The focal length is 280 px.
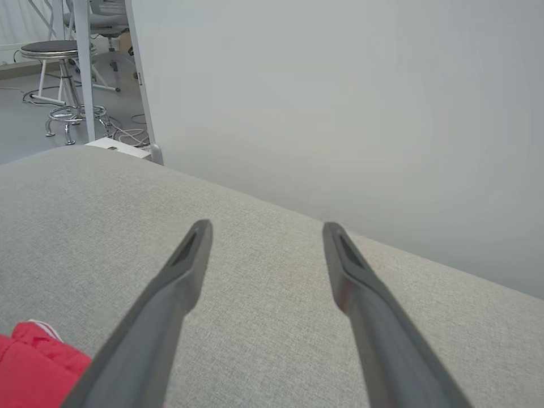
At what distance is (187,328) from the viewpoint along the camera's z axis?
0.27 meters

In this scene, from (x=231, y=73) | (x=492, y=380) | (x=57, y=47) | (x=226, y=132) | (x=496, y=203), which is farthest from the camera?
(x=57, y=47)

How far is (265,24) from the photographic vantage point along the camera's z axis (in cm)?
53.5

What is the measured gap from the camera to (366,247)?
42.5 centimetres

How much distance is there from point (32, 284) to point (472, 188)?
0.67m

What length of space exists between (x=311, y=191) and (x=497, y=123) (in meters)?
0.36

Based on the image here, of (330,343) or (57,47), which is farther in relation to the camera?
(57,47)

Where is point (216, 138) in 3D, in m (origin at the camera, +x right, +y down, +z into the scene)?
(-0.155, -0.180, 0.755)

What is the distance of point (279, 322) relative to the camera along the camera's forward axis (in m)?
0.29

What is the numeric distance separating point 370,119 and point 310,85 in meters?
0.14

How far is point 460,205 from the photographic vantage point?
0.52 m

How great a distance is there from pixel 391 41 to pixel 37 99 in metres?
2.52

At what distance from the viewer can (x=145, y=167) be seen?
0.55 metres

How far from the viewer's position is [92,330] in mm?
262

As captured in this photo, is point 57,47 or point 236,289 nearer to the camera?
point 236,289

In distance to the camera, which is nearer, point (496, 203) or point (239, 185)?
point (496, 203)

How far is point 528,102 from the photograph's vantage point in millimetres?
404

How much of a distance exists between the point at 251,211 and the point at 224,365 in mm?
245

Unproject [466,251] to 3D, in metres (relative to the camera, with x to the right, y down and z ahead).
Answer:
(0.381, 0.094, 0.561)

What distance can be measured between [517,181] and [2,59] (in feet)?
11.59

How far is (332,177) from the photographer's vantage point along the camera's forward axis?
24.81 inches

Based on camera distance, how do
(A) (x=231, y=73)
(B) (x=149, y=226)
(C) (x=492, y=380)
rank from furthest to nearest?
(A) (x=231, y=73), (B) (x=149, y=226), (C) (x=492, y=380)

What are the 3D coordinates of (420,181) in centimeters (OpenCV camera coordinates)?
(28.0, -4.3, 53.8)
